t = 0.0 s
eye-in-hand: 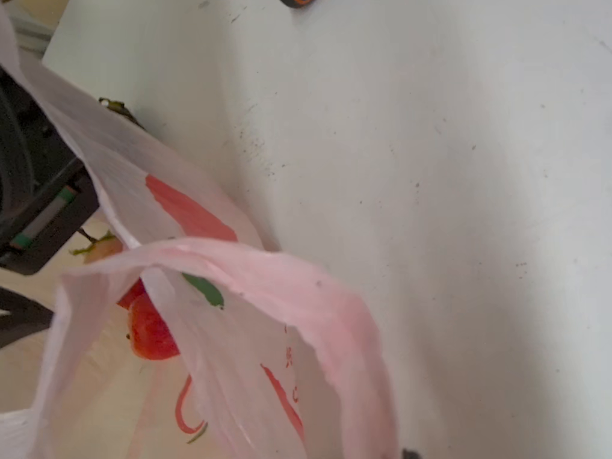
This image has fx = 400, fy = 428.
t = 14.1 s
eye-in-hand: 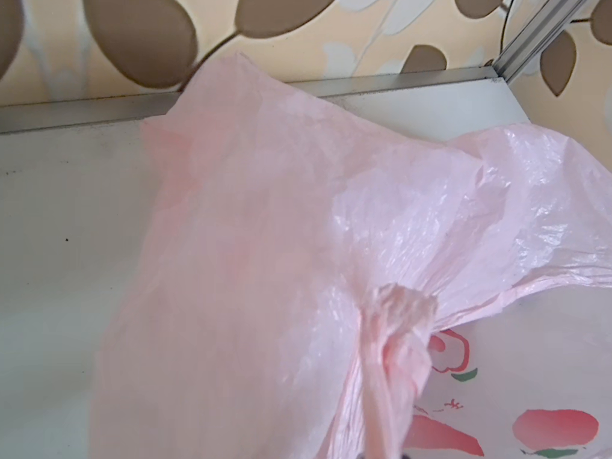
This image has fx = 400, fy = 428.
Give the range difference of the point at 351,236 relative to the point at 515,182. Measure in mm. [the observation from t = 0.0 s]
70 mm
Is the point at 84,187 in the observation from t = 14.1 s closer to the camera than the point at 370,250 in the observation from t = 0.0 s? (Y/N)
N
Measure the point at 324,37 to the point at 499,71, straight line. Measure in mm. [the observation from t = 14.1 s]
379 mm
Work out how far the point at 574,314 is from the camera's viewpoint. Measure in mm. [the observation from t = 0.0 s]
140 mm
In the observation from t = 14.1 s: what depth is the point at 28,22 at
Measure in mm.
289 mm
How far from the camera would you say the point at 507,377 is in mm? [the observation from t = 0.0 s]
161 mm
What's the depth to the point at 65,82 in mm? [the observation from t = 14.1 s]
333 mm
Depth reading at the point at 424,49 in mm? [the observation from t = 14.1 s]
499 mm
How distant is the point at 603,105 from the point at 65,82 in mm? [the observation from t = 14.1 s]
646 mm
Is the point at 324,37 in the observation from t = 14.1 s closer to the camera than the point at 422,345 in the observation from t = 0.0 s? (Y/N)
N
